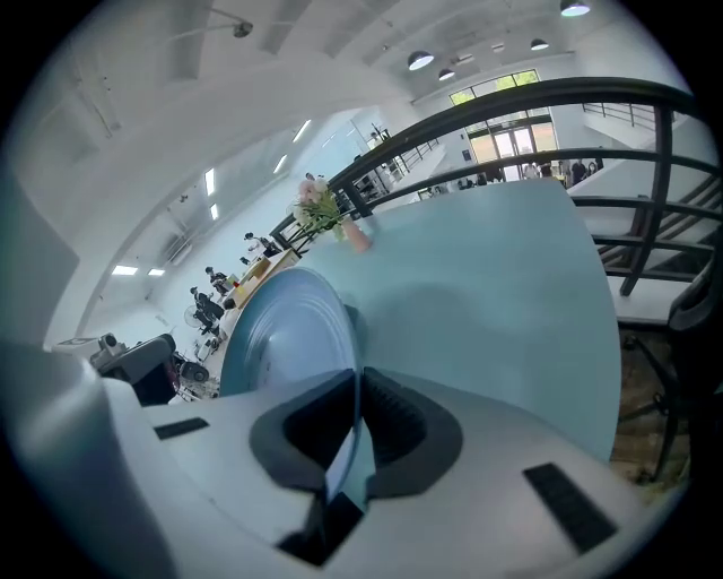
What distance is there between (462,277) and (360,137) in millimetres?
5882

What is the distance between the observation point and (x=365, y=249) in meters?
0.58

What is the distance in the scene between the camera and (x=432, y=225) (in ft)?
1.50

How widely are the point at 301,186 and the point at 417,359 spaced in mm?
539

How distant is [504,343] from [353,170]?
0.90 m

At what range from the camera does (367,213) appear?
95.8 cm

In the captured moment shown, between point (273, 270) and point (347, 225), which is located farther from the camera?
point (273, 270)

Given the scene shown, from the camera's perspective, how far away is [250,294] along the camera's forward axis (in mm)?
1400

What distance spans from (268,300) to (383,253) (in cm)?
36.7

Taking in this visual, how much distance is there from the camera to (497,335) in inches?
7.37

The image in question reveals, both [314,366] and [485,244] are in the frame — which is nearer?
[314,366]

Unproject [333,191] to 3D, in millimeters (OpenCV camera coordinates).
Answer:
(-162, -568, 960)

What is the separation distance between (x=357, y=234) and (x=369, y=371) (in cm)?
50.1

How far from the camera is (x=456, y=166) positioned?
5446 millimetres

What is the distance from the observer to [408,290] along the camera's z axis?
34.3 cm

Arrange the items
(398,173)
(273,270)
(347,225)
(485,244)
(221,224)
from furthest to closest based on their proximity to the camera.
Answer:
(221,224), (398,173), (273,270), (347,225), (485,244)

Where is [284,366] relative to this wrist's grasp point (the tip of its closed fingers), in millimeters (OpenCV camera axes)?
(-79, 40, 65)

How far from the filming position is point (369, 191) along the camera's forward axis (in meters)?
3.69

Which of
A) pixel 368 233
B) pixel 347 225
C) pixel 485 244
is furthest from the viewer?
pixel 368 233

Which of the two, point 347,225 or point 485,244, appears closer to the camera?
point 485,244

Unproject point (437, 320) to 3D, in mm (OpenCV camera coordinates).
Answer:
(125, 59, 258)

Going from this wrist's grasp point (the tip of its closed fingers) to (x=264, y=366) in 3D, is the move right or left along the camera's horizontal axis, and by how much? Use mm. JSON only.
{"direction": "left", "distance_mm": 114}

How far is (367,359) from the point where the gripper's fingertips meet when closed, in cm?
19.4

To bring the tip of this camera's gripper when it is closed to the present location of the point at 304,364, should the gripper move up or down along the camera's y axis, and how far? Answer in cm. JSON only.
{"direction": "down", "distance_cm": 2.8}

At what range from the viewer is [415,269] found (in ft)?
1.22

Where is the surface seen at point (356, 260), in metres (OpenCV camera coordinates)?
(-0.013, -0.081, 0.572)

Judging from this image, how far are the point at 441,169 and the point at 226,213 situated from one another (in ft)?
25.07
